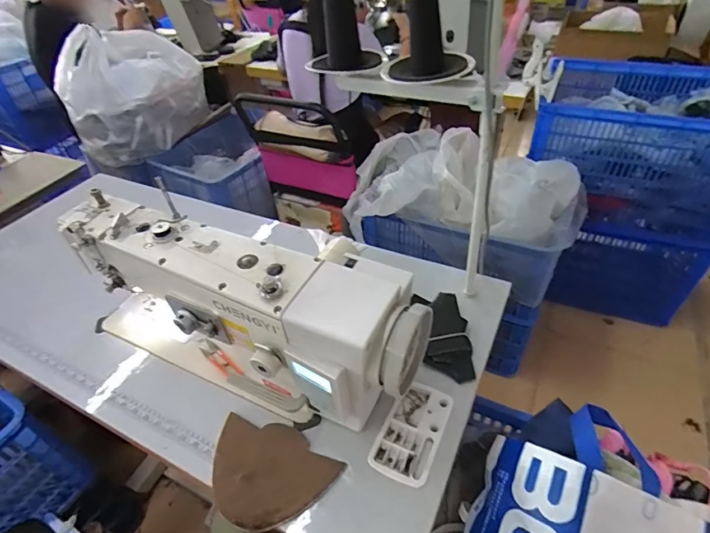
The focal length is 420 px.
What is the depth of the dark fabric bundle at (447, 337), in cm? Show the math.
Edge pixels: (439, 293), (459, 384)
True size ≈ 15.4 cm
Size in pixels = sqrt((459 - 439)^2 + (384 - 293)^2) = 93 px
Depth = focal length * true size / size in pixels = 420 * 15.4 / 93 = 69.5 cm
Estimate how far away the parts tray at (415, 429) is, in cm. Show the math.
Edge pixels: (429, 387), (393, 479)
True size ≈ 14.4 cm
Size in pixels = sqrt((429 - 393)^2 + (479 - 387)^2) = 99 px
Depth = focal length * true size / size in pixels = 420 * 14.4 / 99 = 61.1 cm
